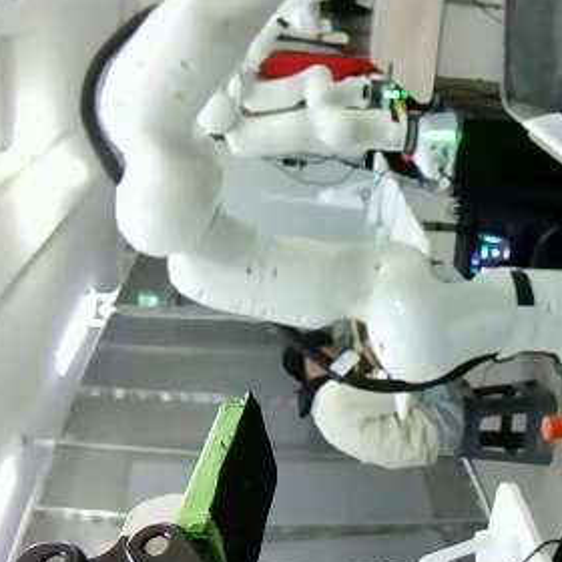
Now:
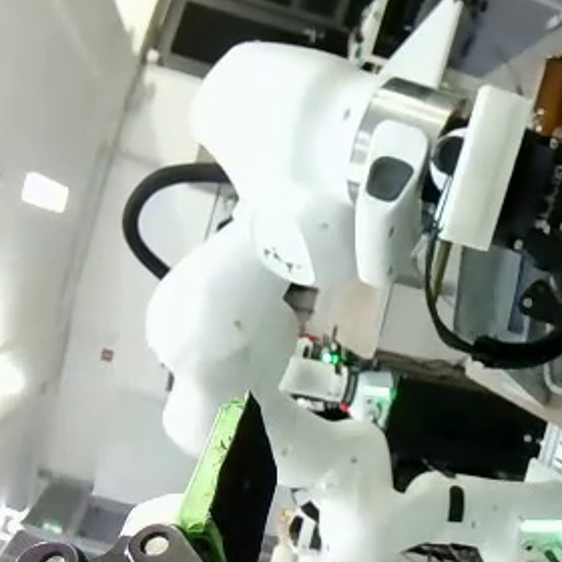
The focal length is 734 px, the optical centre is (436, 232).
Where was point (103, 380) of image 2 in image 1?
hidden
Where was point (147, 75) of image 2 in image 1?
out of view
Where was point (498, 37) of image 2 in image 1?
out of view
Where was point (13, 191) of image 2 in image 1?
out of view
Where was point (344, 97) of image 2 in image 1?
moved
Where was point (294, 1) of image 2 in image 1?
out of view
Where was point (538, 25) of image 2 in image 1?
out of view
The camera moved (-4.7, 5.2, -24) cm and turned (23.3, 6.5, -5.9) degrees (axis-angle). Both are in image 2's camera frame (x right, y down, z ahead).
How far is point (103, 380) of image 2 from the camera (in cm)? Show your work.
Match in image 1: hidden, so can't triangulate
Depth by eye ~ 549.8 cm
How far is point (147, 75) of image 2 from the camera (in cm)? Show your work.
Match in image 1: out of view, so can't triangulate
Depth by eye ~ 608.0 cm
